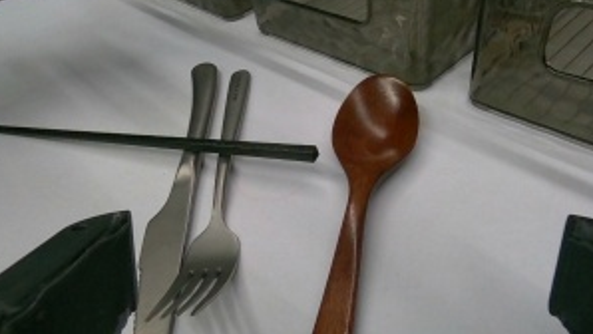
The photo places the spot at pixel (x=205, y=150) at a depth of 0.224 m.
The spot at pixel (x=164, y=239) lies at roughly 0.190 m from the camera.
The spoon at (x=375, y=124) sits 0.204 m from the camera.
